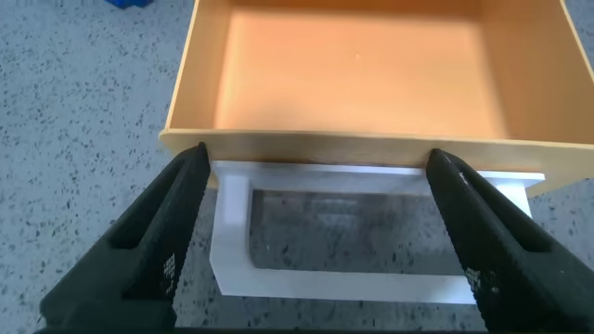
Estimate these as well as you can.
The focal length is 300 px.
The camera sees the drawer at <357, 79> at a depth of 21 cm.
How much farther point <15, 109> is than point <327, 265> from the camera: 3 cm.
Between point <34, 46> and point <398, 260>, the one that lies farther from the camera is point <34, 46>.
Of point <436, 249> and point <445, 32>, the one with the larger depth is point <445, 32>.
As far as I can tell, point <288, 111> is 20 cm from the camera.
